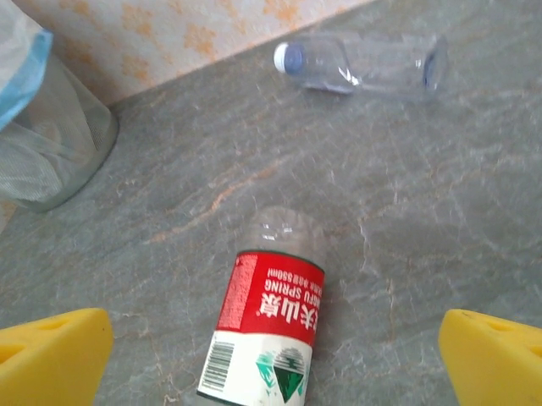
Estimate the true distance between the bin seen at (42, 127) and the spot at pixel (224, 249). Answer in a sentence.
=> distance from the bin seen at (42, 127) to the spot at pixel (224, 249) is roughly 328 mm
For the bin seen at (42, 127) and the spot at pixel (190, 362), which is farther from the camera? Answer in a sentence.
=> In terms of distance to the camera, between the bin seen at (42, 127) and the spot at pixel (190, 362) the larger belongs to the bin seen at (42, 127).
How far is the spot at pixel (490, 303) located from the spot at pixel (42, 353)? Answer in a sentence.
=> Measured in 3D, the distance from the spot at pixel (490, 303) to the spot at pixel (42, 353) is 222 mm.
